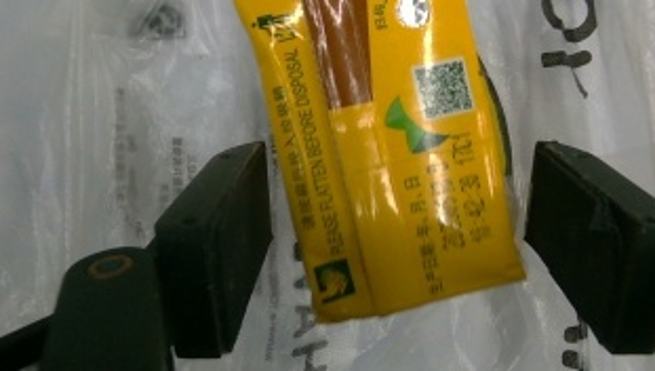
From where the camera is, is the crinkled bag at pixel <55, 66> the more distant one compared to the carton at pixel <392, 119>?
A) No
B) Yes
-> B) Yes
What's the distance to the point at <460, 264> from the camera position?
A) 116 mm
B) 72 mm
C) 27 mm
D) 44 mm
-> A) 116 mm
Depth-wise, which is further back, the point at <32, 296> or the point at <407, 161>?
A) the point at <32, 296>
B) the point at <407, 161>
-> A) the point at <32, 296>
